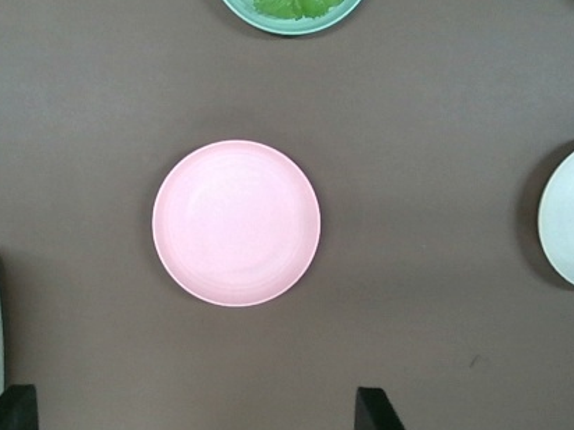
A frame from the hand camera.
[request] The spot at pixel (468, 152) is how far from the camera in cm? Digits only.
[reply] 69.1
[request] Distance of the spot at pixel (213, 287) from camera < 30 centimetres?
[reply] no
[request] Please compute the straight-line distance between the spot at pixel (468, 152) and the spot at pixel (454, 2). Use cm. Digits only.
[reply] 18.0
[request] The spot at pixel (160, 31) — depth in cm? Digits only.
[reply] 62.2
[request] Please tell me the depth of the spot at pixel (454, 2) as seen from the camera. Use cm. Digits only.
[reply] 66.2
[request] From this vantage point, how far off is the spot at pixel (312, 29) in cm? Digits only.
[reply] 62.8
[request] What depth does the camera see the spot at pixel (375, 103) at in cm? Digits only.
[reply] 66.8
